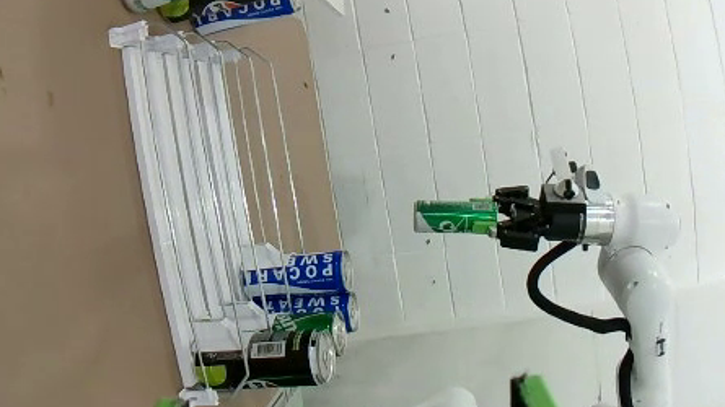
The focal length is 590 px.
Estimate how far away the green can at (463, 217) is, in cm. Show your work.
Actual size ≈ 12.7 cm
Edges: (414, 217), (496, 217)
Size in pixels = 496 - 414 = 82 px
Depth = focal length · actual size / size in pixels = 590 · 12.7 / 82 = 91.4 cm
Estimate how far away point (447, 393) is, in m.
1.12
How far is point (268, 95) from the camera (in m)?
0.92
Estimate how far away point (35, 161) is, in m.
0.39
